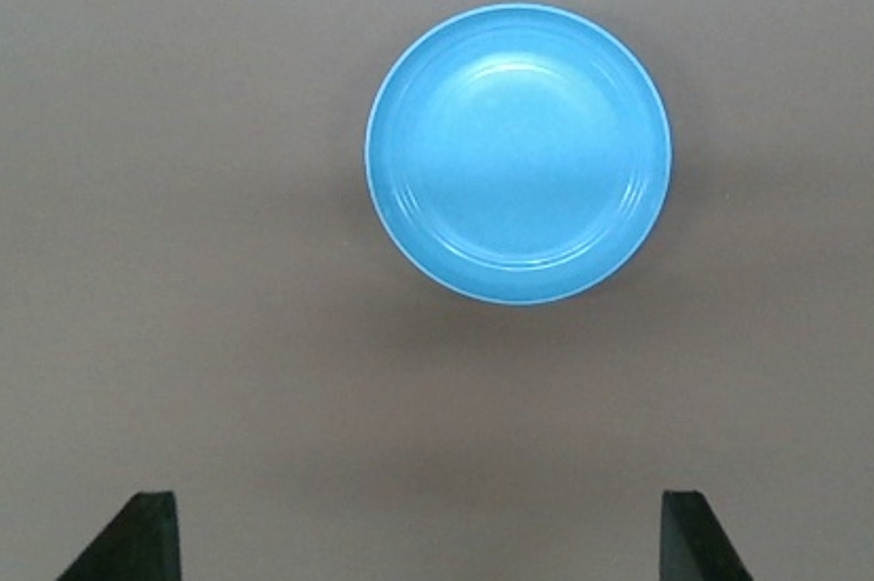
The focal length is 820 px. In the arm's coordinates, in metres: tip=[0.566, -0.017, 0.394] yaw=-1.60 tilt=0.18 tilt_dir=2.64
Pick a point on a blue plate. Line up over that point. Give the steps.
Blue plate: at (517, 139)
Spot straight below the gripper: (507, 148)
Error right in the picture: about 0.006 m
Error up in the picture: about 0.005 m
Picture right, in the arm's axes = (cos(yaw), sin(yaw)) = (cos(-1.60), sin(-1.60)) = (-0.029, -1.000)
Picture up, in the arm's axes = (-sin(yaw), cos(yaw)) = (1.000, -0.029)
Move = error right * picture right + error up * picture up = 0.006 * (-0.029, -1.000) + 0.005 * (1.000, -0.029) = (0.005, -0.006) m
New position = tip + move = (0.566, -0.017) + (0.005, -0.006) = (0.571, -0.023) m
Distance to move = sqrt(0.005^2 + (-0.006)^2) = 0.008 m
Lined up before the move (within 0.02 m)? 0.008 < 0.02, so yes
